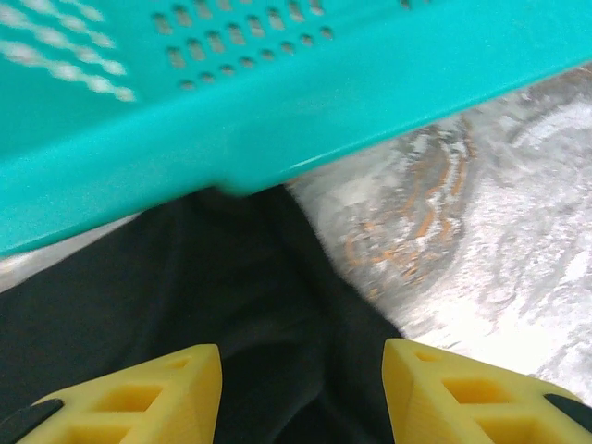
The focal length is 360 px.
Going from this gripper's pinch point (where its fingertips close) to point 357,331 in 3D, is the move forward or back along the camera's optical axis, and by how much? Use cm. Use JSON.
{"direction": "forward", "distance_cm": 5.8}

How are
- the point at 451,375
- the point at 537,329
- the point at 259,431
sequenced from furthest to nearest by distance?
the point at 537,329
the point at 259,431
the point at 451,375

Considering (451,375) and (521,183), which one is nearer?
(451,375)

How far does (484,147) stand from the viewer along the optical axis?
6.25 inches

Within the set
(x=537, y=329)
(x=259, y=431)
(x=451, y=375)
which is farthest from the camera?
(x=537, y=329)

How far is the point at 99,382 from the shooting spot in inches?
2.79

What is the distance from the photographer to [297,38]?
0.491ft

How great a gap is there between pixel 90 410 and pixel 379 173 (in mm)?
131

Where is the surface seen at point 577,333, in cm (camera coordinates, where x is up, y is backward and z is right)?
(-5.0, -16.2, 12.7)

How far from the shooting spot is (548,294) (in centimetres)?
16.1

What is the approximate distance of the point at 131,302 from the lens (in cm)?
15.1

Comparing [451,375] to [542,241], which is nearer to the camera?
[451,375]

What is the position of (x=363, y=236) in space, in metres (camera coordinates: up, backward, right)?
(-0.006, -0.157, 0.029)

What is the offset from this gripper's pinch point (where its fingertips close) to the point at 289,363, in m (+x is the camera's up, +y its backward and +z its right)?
(-0.022, -0.054, -0.004)

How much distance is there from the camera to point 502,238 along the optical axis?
0.524 feet

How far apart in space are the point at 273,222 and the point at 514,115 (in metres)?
0.12

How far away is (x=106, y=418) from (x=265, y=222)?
0.10 meters

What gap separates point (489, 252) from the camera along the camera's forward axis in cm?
16.0

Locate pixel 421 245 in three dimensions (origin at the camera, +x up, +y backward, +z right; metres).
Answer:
(-0.010, -0.158, 0.054)

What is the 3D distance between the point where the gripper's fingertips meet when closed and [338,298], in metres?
0.06

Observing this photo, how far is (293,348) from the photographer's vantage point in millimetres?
148

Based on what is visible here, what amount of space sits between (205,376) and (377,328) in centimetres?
9.1

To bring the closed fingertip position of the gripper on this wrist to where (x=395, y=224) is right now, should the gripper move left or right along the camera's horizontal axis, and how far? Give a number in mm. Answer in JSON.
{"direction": "right", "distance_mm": 42}

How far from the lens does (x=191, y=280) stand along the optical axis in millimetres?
152

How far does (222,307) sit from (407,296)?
0.263 ft

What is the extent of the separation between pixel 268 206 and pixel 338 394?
0.274 ft
